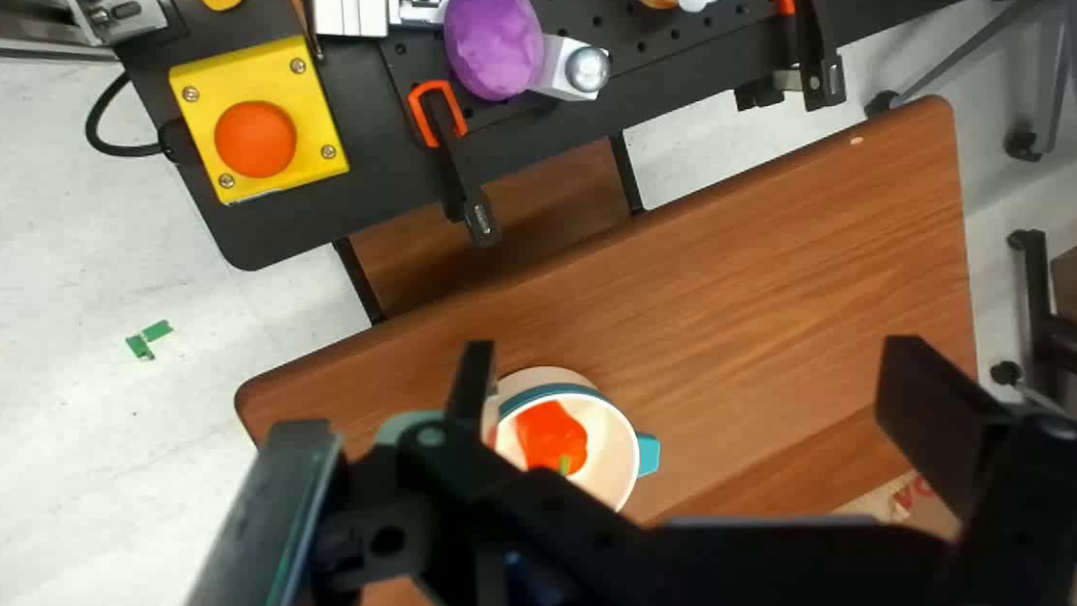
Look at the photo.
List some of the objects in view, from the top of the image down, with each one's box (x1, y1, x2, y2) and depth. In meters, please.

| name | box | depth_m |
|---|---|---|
| yellow plastic object | [169, 36, 348, 204] | 0.381 |
| black orange clamp | [407, 80, 500, 248] | 0.447 |
| white pot | [480, 366, 660, 511] | 0.527 |
| orange bell pepper | [514, 401, 587, 476] | 0.504 |

